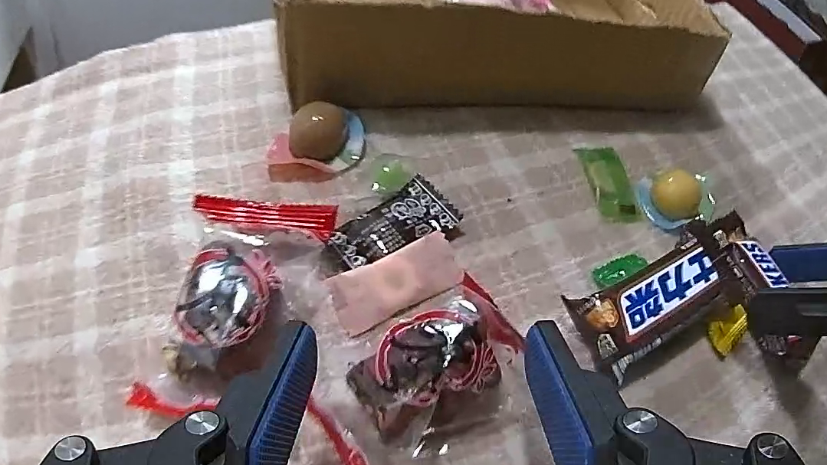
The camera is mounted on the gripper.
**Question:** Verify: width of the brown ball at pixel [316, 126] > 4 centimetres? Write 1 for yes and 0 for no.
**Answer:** 0

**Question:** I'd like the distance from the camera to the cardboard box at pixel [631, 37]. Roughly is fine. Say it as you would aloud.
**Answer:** Twenty-one centimetres

